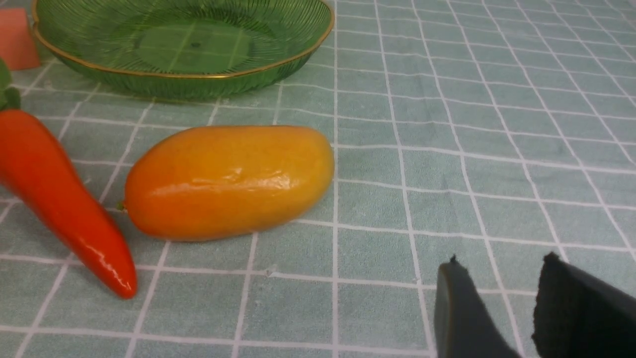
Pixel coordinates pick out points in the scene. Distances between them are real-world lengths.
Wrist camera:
d(the spot at pixel (100, 302), the spot at pixel (306, 317)): 104 mm
the spot at pixel (306, 317) observed depth: 232 mm
the spot at pixel (374, 161) depth from viewpoint: 329 mm
farther from lens, the spot at pixel (158, 31) or the spot at pixel (59, 154): the spot at pixel (158, 31)
distance camera to the spot at pixel (186, 169): 232 mm
camera-to-spot at pixel (100, 302) distance: 228 mm
